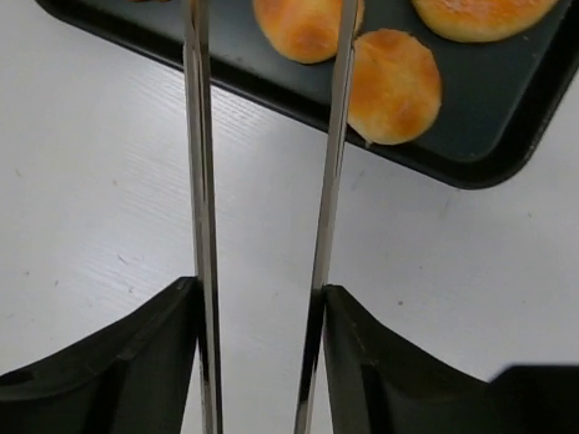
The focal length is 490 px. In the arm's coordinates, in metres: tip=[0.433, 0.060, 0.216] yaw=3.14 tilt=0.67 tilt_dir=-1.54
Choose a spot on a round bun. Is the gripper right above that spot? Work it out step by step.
Round bun: at (306, 0)
Where the gripper would land: (279, 199)
Error right in the picture ≈ 0.017 m
Error up in the picture ≈ 0.120 m
Picture right, in the arm's axes = (cos(yaw), sin(yaw)) = (cos(3.14), sin(3.14)) = (-1.000, 0.002)
Picture up, in the arm's axes = (-sin(yaw), cos(yaw)) = (-0.002, -1.000)
Move = error right × picture right + error up × picture up = 0.017 × (-1.000, 0.002) + 0.120 × (-0.002, -1.000) = (-0.017, -0.120) m
Target = tip + move = (0.433, 0.060) + (-0.017, -0.120) = (0.416, -0.060) m
Distance to move = √((-0.017)² + (-0.120)²) = 0.121 m
Lined up (within 0.02 m)? 0.121 ≥ 0.02, so no
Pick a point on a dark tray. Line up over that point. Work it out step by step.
Dark tray: at (503, 156)
Where the gripper would land: (279, 199)
Error right in the picture ≈ 0.147 m
Error up in the picture ≈ 0.032 m
Picture right, in the arm's axes = (cos(yaw), sin(yaw)) = (cos(3.14), sin(3.14)) = (-1.000, 0.002)
Picture up, in the arm's axes = (-sin(yaw), cos(yaw)) = (-0.002, -1.000)
Move = error right × picture right + error up × picture up = 0.147 × (-1.000, 0.002) + 0.032 × (-0.002, -1.000) = (-0.147, -0.032) m
Target = tip + move = (0.433, 0.060) + (-0.147, -0.032) = (0.286, 0.028) m
Distance to move = √((-0.147)² + (-0.032)²) = 0.150 m
Lined up before moving (within 0.02 m)? 0.150 ≥ 0.02, so no
